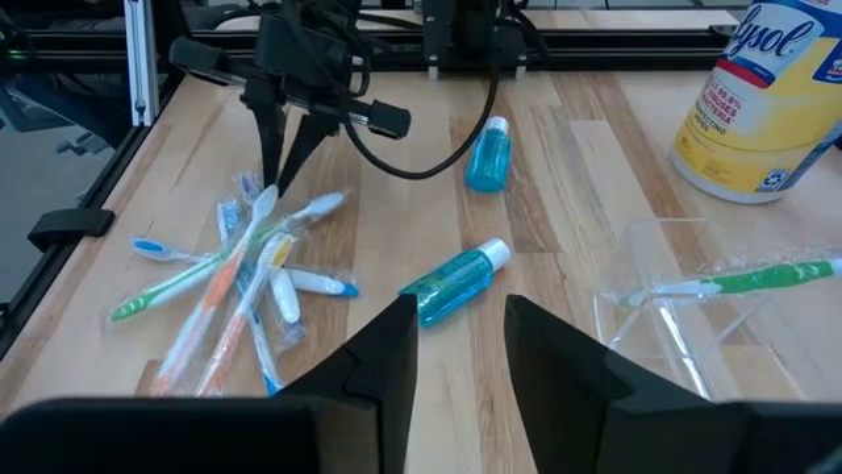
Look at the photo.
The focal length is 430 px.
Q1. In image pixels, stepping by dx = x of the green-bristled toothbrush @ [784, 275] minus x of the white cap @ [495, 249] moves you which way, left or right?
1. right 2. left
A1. 1

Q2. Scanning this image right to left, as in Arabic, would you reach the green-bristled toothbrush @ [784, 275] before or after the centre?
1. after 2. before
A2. 2

